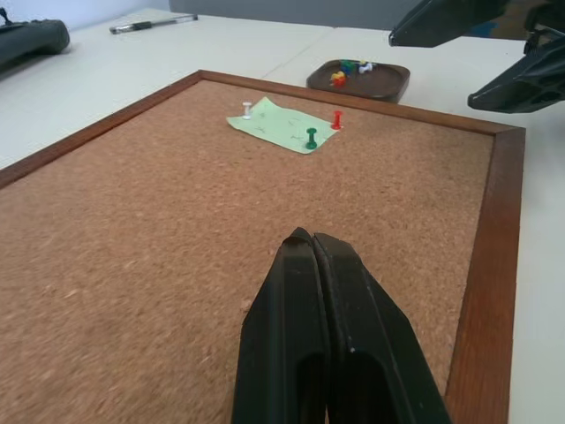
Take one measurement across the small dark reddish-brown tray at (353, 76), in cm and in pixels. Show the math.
True span ≈ 9.2 cm
Opposite edges: (316, 70), (407, 86)
Span in the image = sqrt((407 - 316)^2 + (86 - 70)^2) = 92 px
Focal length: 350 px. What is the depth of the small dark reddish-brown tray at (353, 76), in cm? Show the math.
Depth = focal length * true span / span in the image = 350 * 9.2 / 92 = 35.0 cm
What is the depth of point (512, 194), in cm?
18.8
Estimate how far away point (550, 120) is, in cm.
27.1
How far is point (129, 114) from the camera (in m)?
0.277
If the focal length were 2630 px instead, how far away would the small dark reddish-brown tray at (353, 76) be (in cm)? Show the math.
Depth = focal length * true span / span in the image = 2630 * 9.2 / 92 = 263.0 cm
